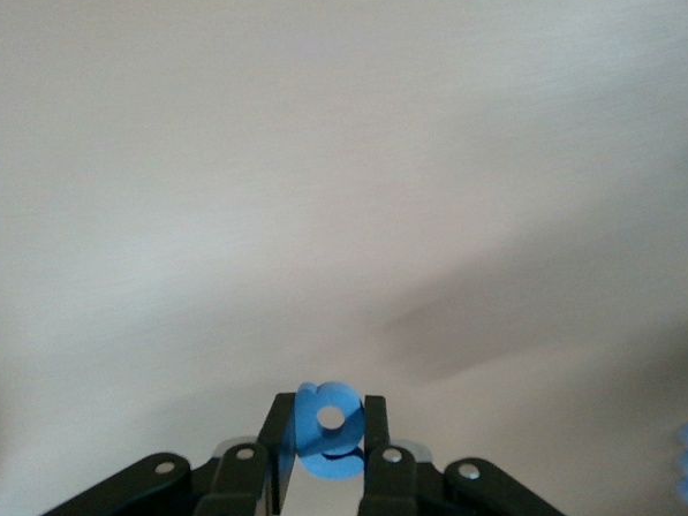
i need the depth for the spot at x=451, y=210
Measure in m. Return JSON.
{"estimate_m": 0.195}

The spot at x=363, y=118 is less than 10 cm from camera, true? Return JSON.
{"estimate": false}

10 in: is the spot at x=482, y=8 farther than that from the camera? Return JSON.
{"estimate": false}

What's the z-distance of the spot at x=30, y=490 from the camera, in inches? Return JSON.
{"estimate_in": 9.9}

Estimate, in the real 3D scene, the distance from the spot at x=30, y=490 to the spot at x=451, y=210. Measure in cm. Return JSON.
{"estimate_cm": 27.4}

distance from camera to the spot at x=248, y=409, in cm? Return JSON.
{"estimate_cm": 22.4}

